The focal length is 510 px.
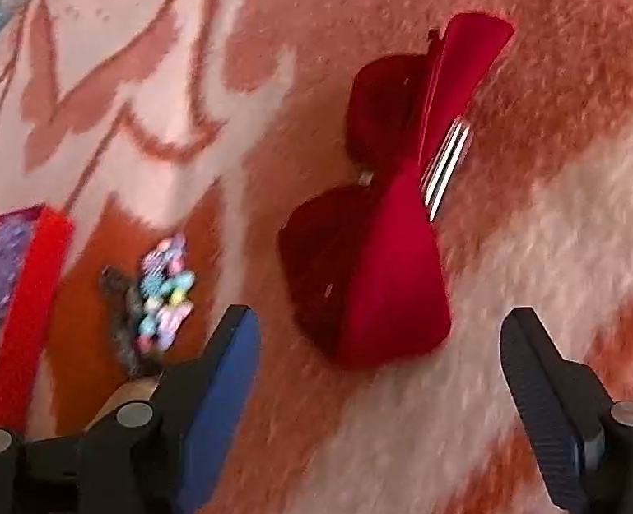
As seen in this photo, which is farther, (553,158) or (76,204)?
(76,204)

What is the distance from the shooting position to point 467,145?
0.538 feet

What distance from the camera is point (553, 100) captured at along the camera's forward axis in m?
0.152

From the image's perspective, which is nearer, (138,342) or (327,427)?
(327,427)

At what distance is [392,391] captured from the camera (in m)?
0.149

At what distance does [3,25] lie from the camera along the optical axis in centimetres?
51.2

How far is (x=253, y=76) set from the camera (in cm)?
28.4

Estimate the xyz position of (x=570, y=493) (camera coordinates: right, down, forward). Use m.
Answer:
(0.039, 0.040, 0.069)

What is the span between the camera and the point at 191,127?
31.0 centimetres

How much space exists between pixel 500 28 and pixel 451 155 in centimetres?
4.8

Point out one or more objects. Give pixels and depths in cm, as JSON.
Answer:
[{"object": "red velvet bow clip", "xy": [383, 229], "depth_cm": 14.8}]

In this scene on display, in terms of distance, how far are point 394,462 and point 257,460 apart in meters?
0.055

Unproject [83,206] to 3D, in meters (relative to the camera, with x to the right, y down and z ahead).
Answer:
(-0.162, -0.030, 0.325)

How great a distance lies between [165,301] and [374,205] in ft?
0.479

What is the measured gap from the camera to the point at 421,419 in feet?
0.458

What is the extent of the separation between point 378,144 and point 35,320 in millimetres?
241

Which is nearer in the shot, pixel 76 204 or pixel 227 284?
pixel 227 284

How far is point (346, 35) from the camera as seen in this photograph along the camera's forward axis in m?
0.239
